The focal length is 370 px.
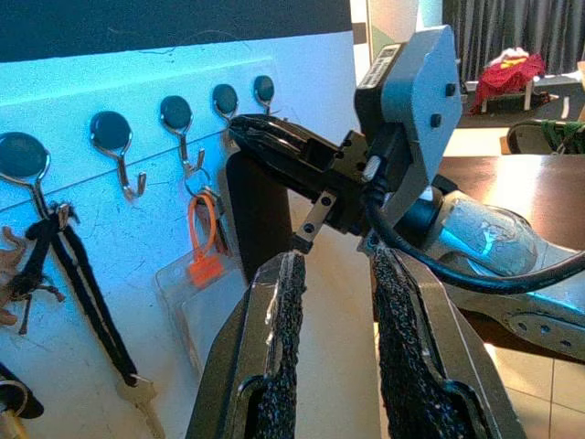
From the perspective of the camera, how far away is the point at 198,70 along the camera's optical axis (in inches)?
8.97

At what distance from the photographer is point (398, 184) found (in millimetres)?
178

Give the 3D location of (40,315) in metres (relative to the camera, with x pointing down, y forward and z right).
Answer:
(0.043, 0.162, -0.111)

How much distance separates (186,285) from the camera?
0.232m

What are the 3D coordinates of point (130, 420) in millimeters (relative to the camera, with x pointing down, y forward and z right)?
(113, 204, -91)

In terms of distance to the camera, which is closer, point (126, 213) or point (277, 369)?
point (277, 369)

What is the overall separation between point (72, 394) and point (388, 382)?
0.547 ft

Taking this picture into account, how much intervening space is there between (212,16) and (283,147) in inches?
3.91

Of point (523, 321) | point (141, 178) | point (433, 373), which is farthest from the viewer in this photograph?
point (523, 321)

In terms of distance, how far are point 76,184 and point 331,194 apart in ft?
0.424

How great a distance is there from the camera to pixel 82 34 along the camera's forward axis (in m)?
0.174

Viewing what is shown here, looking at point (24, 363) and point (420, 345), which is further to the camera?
point (24, 363)

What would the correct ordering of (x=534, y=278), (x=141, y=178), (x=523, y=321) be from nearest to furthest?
(x=534, y=278) → (x=141, y=178) → (x=523, y=321)

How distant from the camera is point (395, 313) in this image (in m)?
0.084

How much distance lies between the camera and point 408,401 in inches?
2.88

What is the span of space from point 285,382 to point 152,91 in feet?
0.584

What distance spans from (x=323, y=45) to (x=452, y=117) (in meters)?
0.208

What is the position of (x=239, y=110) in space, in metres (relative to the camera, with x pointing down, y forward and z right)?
(-0.074, 0.258, -0.038)

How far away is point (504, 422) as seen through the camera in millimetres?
58

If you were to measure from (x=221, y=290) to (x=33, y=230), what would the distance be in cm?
12.2

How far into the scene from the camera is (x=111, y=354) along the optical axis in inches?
7.34

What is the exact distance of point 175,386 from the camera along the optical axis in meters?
0.229

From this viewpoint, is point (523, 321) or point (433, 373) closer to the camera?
point (433, 373)
